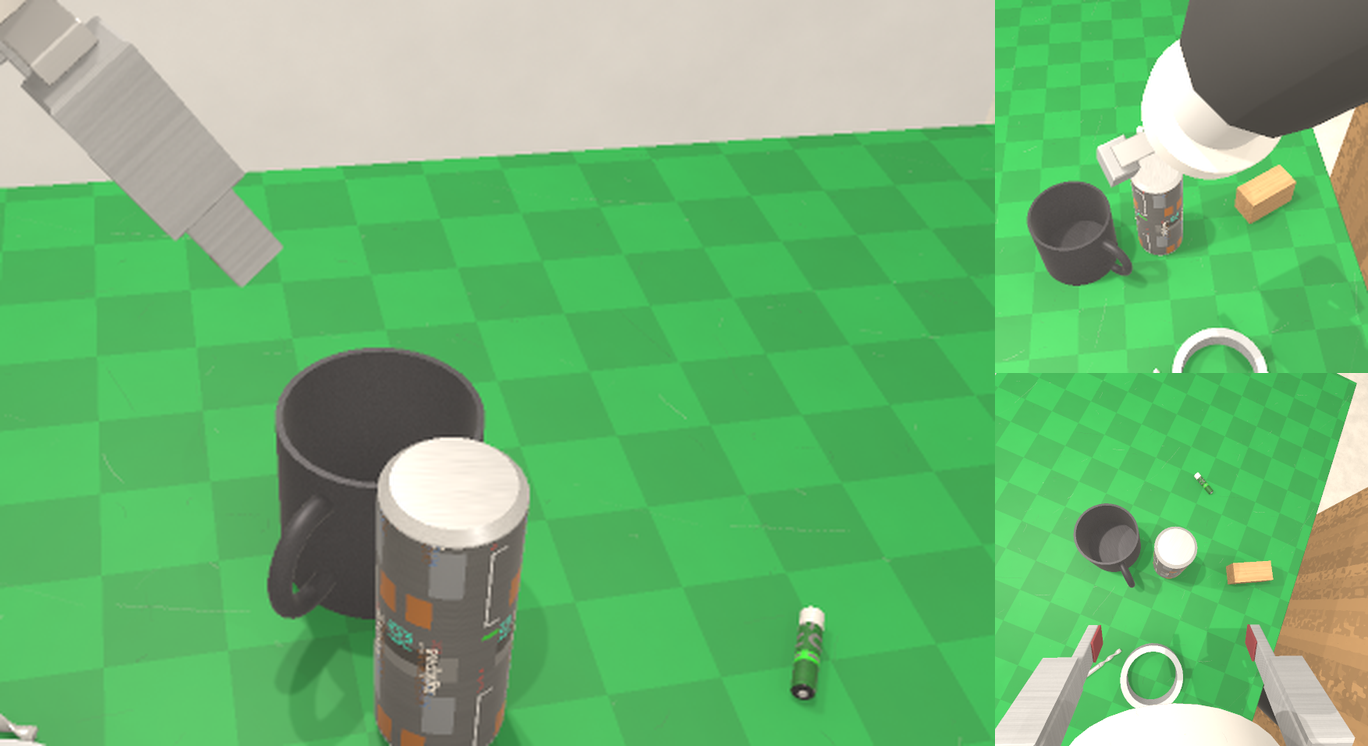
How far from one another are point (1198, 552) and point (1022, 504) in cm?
30.8

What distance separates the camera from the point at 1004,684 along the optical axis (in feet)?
1.245

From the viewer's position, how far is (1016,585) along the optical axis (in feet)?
1.326

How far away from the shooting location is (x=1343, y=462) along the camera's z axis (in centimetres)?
151.2

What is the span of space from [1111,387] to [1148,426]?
0.102 m

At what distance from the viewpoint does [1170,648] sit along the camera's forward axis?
41.6 cm

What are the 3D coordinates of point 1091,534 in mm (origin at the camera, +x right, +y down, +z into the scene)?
(-150, -41, 424)

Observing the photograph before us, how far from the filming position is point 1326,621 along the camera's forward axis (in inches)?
30.15

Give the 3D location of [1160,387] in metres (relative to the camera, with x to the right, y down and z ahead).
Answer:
(-0.040, -0.333, 0.496)

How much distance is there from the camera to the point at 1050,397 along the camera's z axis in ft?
1.526

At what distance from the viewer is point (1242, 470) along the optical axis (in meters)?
0.487

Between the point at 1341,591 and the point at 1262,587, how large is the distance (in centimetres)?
45.7

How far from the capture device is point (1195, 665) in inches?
16.38

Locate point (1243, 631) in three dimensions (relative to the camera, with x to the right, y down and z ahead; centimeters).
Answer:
(10.7, 12.4, 43.5)

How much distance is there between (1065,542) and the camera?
1.393 ft
